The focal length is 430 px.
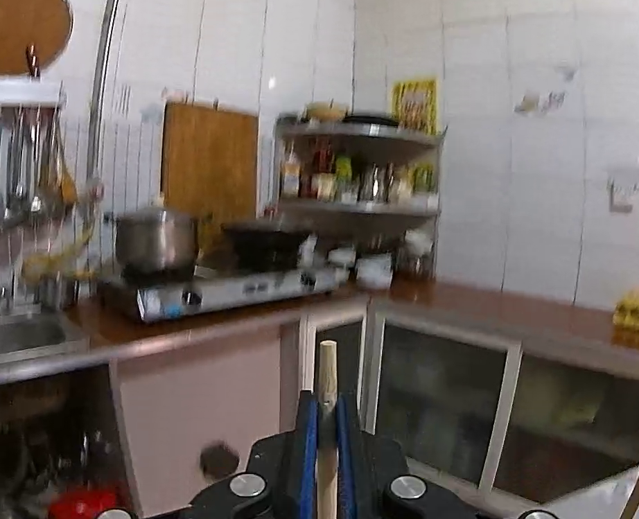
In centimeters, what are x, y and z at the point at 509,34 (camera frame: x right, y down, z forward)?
(82.2, -101.2, 157.6)

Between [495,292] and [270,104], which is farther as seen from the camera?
[270,104]

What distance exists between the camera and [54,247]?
3.809 feet

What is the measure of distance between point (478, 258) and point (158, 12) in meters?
1.645

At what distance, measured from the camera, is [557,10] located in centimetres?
140.3

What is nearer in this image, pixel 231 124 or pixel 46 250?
pixel 46 250

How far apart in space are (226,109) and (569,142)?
1366mm

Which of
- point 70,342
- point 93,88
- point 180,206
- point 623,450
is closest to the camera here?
point 70,342

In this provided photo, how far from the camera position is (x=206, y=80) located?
5.061 feet

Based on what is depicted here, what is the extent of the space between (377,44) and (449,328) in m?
1.564

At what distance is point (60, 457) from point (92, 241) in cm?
70.7

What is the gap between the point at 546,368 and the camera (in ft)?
3.530

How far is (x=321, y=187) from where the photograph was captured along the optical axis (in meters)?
1.790

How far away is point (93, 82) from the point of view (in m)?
1.215

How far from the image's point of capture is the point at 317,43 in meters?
1.953

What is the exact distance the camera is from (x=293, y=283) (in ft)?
4.279

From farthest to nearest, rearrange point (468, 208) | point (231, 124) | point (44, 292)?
point (468, 208), point (231, 124), point (44, 292)

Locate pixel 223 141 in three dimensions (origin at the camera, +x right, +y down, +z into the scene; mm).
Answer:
(-375, -470, 1616)

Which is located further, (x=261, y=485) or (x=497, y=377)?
(x=497, y=377)

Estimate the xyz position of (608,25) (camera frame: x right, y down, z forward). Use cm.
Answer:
(116.4, -99.4, 126.3)

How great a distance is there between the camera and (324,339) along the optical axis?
4.361 ft

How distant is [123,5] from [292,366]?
1.397 meters

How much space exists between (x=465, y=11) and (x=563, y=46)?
1.683ft
